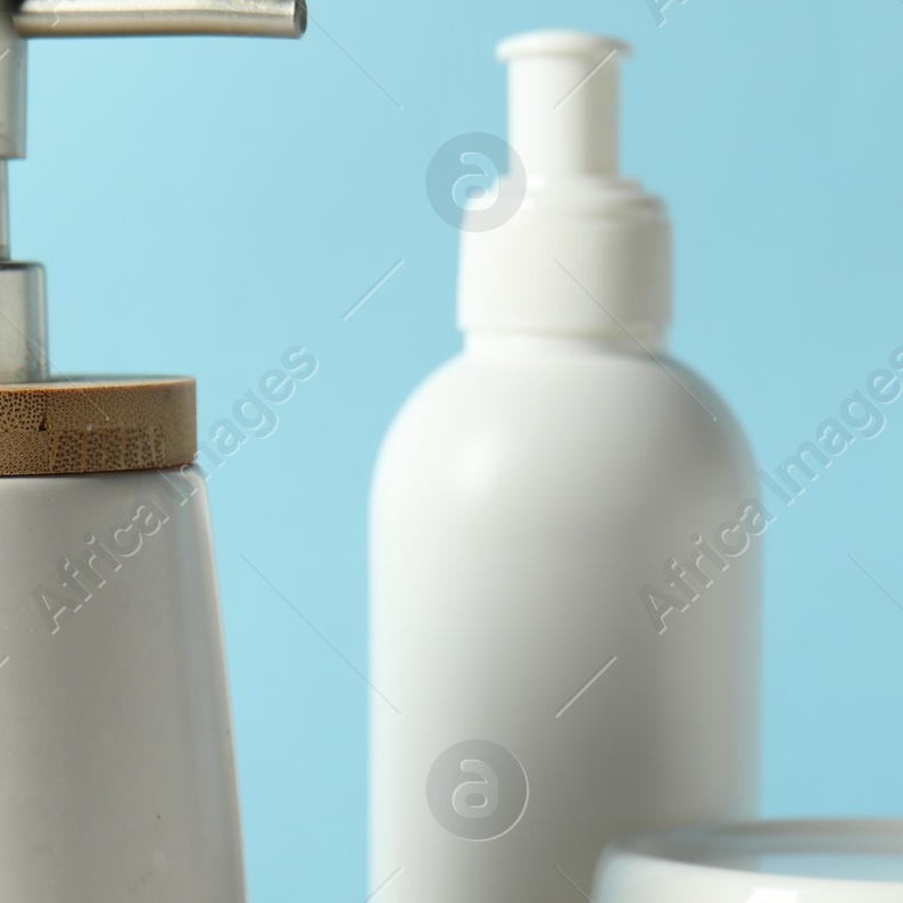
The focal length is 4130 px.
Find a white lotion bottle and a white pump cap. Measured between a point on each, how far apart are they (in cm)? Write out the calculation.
White lotion bottle: at (551, 597), depth ≈ 58.3 cm
White pump cap: at (566, 209), depth ≈ 59.4 cm
Difference in the image plane ≈ 5.6 cm
Depth difference = 59.4 − 58.3 = 1.1 cm
Straight-line distance = √(difference in the image plane² + depth difference²) = √(5.6² + 1.1²) = 5.7 cm
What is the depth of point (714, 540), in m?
0.587
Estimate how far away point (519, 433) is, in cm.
58.4
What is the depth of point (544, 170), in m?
0.600
